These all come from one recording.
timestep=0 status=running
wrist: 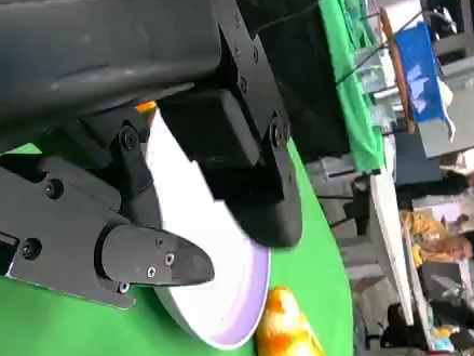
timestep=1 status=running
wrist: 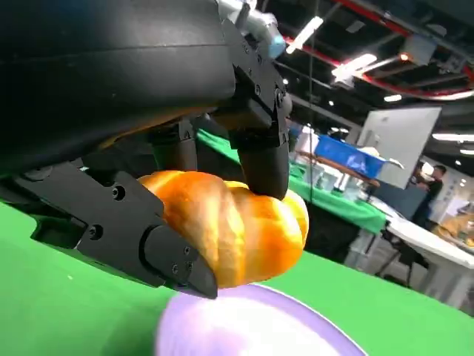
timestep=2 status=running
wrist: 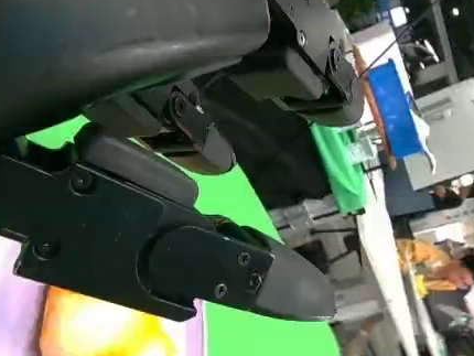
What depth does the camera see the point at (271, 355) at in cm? around 50.5 cm
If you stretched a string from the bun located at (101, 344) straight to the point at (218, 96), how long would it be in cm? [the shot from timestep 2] around 74.3 cm
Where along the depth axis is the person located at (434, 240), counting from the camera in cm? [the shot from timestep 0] around 273.3 cm
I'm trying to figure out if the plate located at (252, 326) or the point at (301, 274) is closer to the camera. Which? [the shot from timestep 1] the plate located at (252, 326)
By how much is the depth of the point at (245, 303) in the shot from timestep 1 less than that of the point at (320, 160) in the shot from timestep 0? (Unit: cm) 82.1 cm
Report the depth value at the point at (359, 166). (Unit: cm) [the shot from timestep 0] around 108.2 cm
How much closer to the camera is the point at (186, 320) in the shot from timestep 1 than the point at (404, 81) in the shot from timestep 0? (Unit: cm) 82.3 cm
